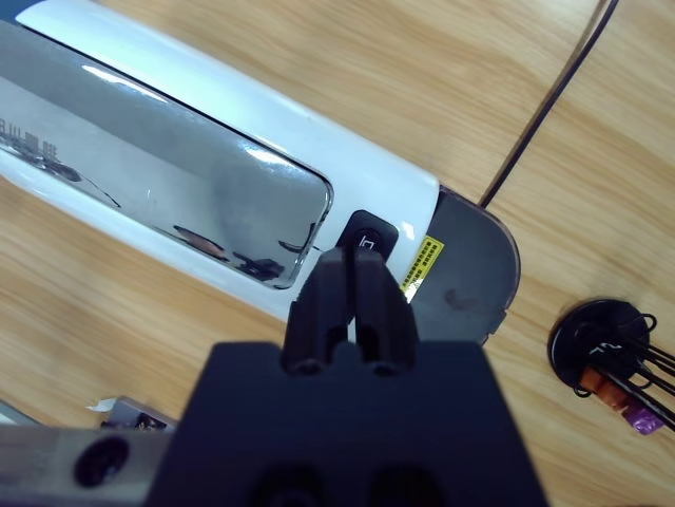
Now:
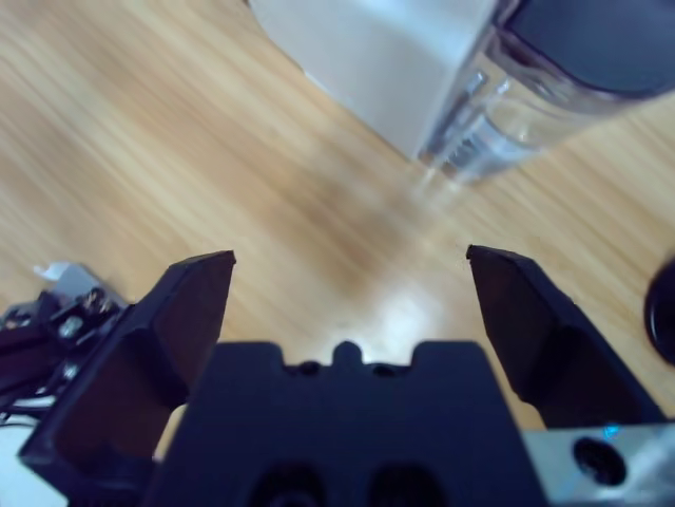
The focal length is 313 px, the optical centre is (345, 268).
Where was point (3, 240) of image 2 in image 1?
[56, 390]
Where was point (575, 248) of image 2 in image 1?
hidden
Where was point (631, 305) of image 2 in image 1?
[537, 352]
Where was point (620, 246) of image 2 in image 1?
[521, 312]
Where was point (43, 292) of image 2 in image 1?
[103, 422]
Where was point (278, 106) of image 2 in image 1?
hidden
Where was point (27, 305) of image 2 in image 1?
[96, 439]
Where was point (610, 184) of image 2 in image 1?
hidden
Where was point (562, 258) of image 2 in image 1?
hidden
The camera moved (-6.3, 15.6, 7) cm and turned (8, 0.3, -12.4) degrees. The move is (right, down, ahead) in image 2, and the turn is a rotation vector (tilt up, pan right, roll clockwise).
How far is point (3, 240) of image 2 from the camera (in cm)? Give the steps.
Match in image 1: (56, 390)
Lens distortion: too large to triangulate
Depth by eye ≈ 30.4 cm
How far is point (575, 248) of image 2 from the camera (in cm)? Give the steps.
Match in image 1: hidden, so can't triangulate
Depth by eye ≈ 27.1 cm
